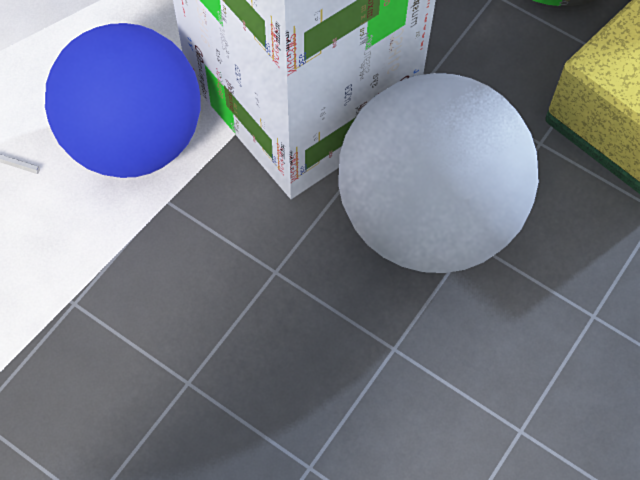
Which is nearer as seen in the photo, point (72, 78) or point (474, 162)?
point (474, 162)

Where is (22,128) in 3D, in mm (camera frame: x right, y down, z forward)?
(-118, -44, 429)

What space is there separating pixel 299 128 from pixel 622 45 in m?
0.127

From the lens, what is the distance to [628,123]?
0.393m

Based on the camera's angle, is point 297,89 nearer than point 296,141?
Yes

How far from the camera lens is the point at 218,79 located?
15.91 inches

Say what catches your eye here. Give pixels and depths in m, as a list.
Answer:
- ball (438, 173): 0.347 m

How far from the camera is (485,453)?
374 mm

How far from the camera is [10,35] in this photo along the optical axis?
1.448 feet

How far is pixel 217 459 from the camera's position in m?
0.372

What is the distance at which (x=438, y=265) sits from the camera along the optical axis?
368 mm

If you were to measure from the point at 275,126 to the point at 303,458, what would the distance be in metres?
0.116

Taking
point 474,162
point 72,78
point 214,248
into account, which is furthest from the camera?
point 214,248

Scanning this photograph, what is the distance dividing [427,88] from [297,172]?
6.5 cm

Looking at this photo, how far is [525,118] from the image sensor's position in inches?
17.06

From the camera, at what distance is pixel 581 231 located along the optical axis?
1.350ft

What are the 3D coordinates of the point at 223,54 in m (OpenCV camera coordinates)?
(-0.034, -0.065, 0.382)

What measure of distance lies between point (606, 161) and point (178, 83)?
0.547 feet
